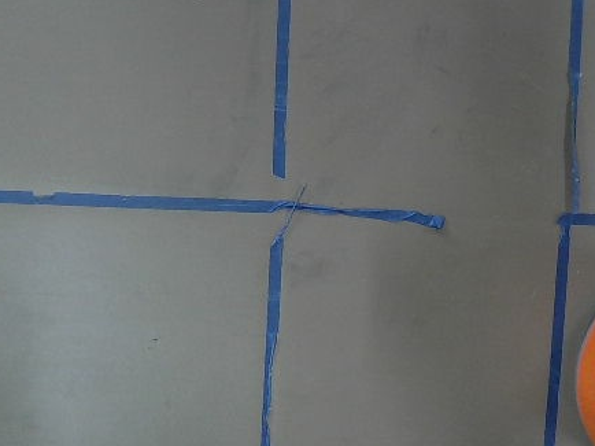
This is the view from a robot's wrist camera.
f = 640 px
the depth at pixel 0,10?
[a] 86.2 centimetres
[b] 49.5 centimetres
b
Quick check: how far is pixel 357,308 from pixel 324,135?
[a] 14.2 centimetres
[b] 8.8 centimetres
a
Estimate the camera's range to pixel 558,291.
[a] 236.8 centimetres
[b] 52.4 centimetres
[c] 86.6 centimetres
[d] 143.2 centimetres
b
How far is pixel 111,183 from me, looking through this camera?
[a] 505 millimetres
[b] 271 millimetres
a
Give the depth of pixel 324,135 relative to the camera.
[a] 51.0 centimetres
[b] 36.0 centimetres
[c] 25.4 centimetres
a
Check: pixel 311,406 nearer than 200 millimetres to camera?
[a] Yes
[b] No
b
